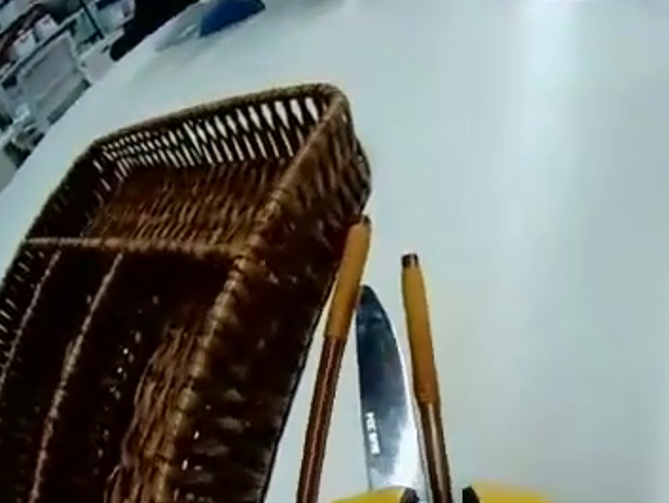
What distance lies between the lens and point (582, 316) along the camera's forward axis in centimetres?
12.6

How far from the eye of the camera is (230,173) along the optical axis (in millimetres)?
242

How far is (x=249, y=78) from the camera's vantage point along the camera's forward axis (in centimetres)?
36.2

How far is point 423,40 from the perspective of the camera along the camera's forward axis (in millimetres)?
305

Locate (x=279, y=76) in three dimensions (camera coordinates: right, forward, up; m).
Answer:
(-0.056, 0.338, 0.158)

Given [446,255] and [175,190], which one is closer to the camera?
[446,255]

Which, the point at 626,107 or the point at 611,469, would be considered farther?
the point at 626,107

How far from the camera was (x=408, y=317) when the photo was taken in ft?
0.481

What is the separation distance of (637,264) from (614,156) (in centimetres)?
7.1

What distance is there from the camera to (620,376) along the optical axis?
0.107 meters

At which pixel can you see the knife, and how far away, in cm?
(383, 403), 13.0 cm

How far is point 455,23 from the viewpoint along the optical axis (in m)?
0.318

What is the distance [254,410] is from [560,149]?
187mm

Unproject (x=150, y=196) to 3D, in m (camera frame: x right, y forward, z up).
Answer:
(-0.135, 0.270, 0.044)

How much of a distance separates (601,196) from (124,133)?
0.303m

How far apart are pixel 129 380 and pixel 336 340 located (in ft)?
0.340

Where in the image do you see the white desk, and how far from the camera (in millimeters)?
(614, 232), 141 millimeters

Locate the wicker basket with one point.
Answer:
(122, 403)

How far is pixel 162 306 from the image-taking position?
18.2cm
